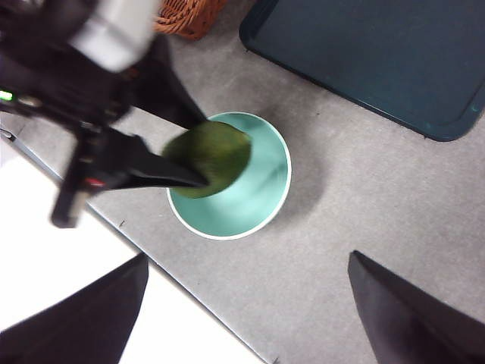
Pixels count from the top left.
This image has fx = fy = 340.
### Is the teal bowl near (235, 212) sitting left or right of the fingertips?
left

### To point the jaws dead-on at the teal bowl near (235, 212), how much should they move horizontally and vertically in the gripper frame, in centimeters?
left: 1.4; down: 8.4

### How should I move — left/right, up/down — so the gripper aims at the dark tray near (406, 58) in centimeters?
right: 15.7; up: 6.2

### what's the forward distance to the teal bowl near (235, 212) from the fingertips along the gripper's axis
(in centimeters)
20.8

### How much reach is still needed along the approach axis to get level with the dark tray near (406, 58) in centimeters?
25.8

